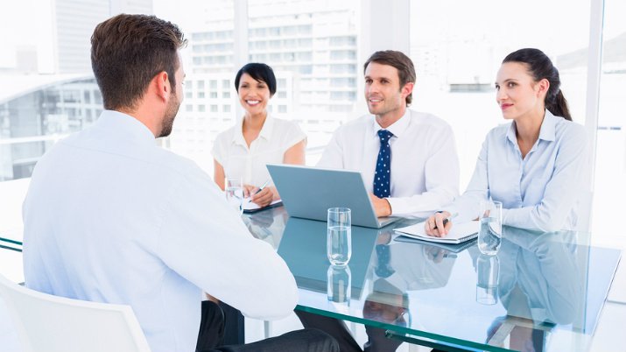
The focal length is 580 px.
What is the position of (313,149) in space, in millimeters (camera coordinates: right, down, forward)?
(0, -218, 4758)

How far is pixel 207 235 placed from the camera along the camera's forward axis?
1166 millimetres

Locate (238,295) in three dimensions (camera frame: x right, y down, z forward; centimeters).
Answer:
(-16, 25, 123)

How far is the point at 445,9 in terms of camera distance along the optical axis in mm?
3896

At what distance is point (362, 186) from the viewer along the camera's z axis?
1945mm

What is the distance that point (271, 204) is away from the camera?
261 centimetres

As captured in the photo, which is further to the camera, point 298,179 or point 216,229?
point 298,179

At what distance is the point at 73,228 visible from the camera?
1.17m

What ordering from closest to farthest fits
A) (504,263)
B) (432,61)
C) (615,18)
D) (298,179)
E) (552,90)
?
(504,263) → (298,179) → (552,90) → (615,18) → (432,61)

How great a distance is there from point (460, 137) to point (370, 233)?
209cm

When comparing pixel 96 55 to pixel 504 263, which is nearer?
pixel 96 55

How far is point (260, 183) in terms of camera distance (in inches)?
130

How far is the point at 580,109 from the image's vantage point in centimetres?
347

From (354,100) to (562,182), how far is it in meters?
2.40

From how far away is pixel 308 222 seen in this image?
7.37 feet

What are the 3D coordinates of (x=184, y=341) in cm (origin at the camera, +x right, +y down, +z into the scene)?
(-29, 37, 129)

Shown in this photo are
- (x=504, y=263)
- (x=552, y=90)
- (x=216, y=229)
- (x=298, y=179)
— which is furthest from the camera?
(x=552, y=90)

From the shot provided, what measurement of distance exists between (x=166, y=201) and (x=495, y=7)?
3151mm

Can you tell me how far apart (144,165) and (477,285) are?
89 centimetres

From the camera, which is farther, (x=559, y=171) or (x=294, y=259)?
(x=559, y=171)

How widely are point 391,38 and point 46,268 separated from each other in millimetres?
3330

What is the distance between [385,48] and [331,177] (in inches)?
95.6

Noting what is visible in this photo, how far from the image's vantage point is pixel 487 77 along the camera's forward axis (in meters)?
3.81
